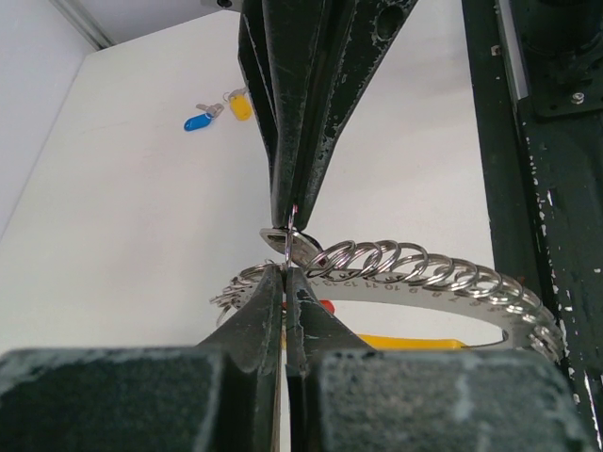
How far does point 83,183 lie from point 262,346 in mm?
646

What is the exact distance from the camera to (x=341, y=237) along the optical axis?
0.418m

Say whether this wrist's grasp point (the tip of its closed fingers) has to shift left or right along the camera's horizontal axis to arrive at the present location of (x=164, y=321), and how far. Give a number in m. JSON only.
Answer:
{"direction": "left", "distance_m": 0.147}

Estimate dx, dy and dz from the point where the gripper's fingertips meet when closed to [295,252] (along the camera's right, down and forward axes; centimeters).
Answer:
(0.4, -0.8, 0.6)

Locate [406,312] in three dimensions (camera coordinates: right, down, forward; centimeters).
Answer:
(9.2, 7.6, 36.1)

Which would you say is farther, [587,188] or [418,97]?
[418,97]

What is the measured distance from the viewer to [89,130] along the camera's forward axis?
68.7cm

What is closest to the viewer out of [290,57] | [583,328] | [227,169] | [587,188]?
[290,57]

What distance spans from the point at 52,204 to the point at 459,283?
26.05 inches

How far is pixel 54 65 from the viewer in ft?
2.461

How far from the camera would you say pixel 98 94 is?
0.731 meters

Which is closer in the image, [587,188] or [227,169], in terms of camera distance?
[587,188]

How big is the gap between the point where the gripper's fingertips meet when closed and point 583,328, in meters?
0.273

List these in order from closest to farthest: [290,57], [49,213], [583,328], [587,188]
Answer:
1. [290,57]
2. [583,328]
3. [587,188]
4. [49,213]

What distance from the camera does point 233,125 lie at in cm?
55.8

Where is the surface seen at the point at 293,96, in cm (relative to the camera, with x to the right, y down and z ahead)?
(-0.3, -4.0, 12.6)

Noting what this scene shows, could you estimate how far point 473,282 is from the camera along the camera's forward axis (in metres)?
0.145

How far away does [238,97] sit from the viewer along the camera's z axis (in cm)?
57.1

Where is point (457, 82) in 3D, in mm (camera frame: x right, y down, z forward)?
(173, -160, 456)

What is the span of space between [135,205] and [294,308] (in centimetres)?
51.1

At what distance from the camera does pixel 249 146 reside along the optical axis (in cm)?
52.7

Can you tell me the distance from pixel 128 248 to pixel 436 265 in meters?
0.461

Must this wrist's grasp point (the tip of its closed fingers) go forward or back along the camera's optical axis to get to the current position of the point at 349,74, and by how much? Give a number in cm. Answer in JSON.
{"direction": "back", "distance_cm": 2.5}

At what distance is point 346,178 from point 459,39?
22.1 cm

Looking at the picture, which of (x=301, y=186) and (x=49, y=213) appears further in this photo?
(x=49, y=213)

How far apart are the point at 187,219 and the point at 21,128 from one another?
41.4 cm

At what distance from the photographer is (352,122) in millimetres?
485
